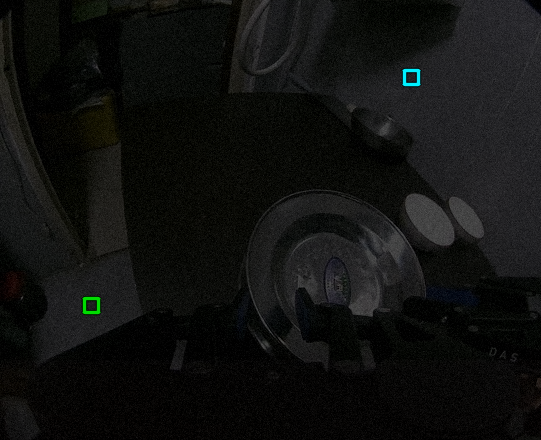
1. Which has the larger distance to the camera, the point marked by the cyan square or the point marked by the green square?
Farther: the point marked by the green square
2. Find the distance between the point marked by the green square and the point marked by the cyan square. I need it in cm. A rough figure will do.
Estimated: 125 centimetres.
